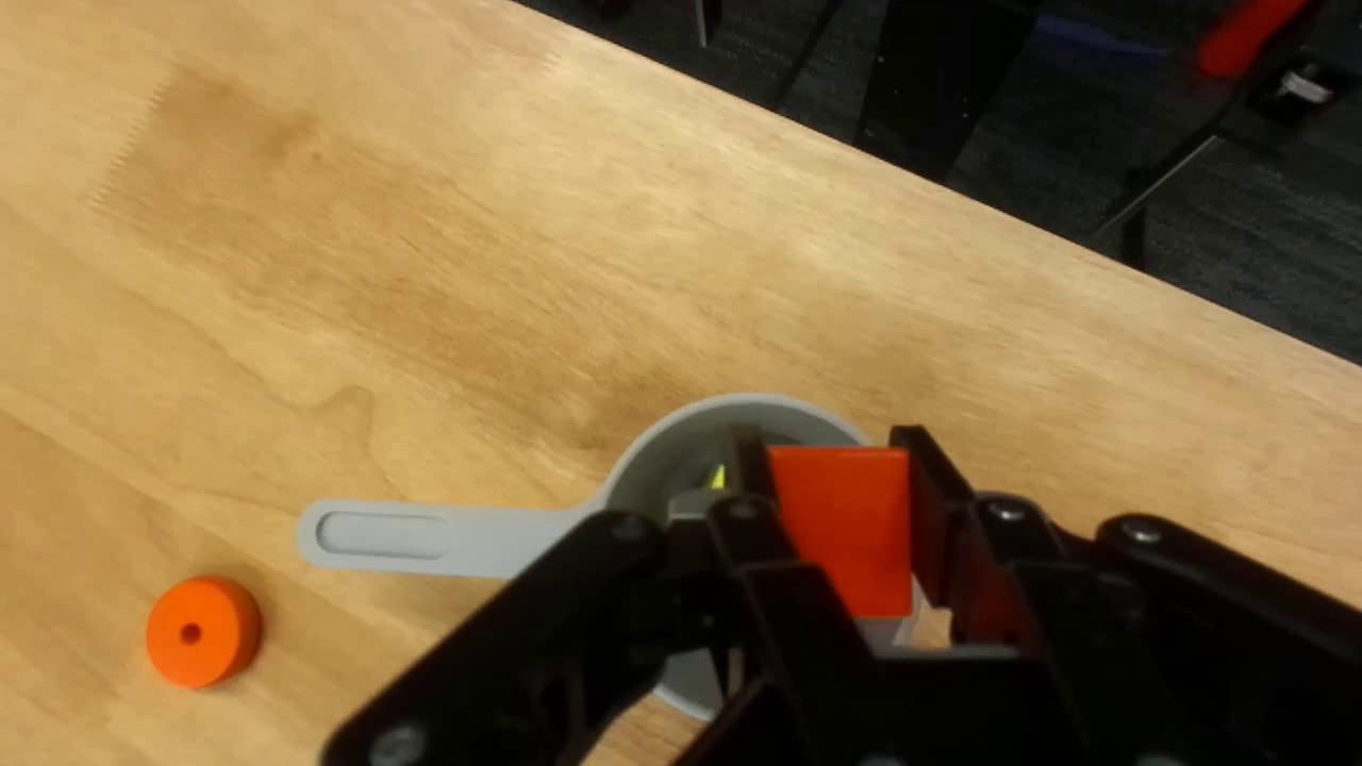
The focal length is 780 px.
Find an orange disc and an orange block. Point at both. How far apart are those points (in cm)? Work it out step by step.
Orange disc: at (205, 615), depth ≈ 26.5 cm
Orange block: at (839, 482), depth ≈ 15.1 cm
Difference in the image plane ≈ 20.1 cm
Depth difference = 26.5 - 15.1 = 11.4 cm
Distance = √(difference in the image plane² + depth difference²) = √(20.1² + 11.4²) = 23.1 cm
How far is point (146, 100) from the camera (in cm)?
30.4
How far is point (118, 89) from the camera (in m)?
0.31
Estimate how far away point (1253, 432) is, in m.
0.25
